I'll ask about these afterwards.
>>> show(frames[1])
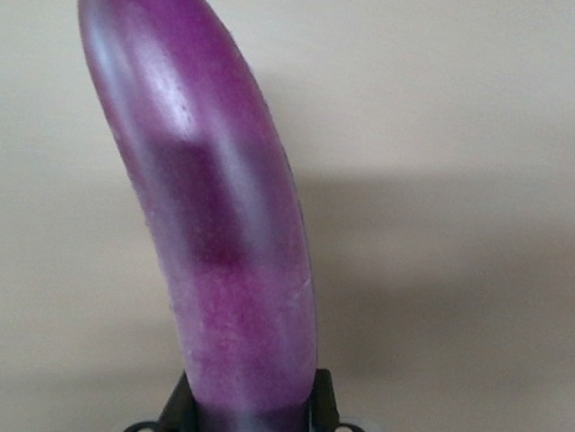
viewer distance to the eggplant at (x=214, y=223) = 4 inches
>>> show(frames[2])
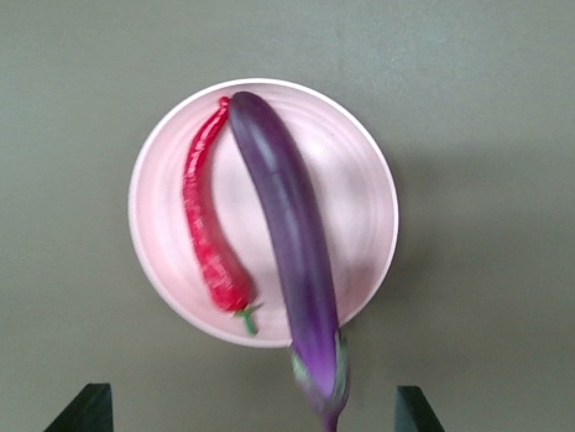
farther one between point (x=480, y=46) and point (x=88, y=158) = Point (x=88, y=158)
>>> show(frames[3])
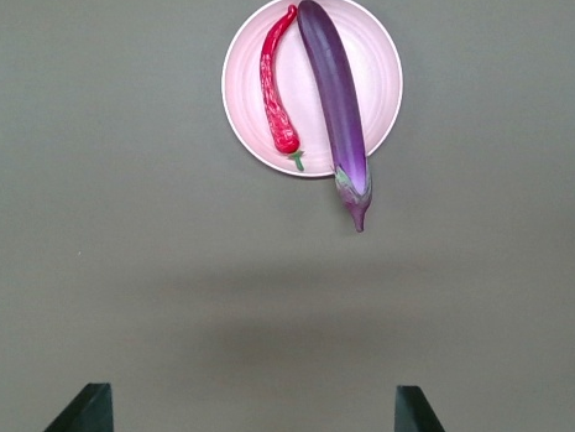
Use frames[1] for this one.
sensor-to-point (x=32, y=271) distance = 9 inches
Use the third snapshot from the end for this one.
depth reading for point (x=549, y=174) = 10 inches
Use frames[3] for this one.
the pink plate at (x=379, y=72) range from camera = 21 inches
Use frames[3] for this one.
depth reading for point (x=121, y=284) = 23 inches
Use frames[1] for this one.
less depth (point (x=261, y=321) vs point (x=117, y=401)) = Point (x=261, y=321)
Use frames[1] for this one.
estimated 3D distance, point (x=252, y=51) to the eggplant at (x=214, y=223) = 6 inches
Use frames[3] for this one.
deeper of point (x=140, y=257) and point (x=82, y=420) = Point (x=140, y=257)
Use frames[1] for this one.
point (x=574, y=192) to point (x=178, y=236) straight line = 9 inches
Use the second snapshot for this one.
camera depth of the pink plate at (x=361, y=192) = 14 inches
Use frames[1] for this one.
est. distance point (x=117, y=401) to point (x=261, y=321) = 7 inches
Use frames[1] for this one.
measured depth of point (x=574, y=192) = 10 inches
